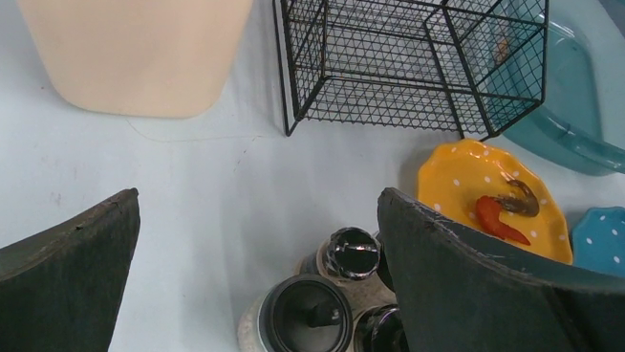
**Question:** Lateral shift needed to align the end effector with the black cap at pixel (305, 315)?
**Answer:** 3.0 cm to the right

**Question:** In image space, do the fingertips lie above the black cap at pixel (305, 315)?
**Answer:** yes

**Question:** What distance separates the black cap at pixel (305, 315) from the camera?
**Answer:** approx. 27.3 cm

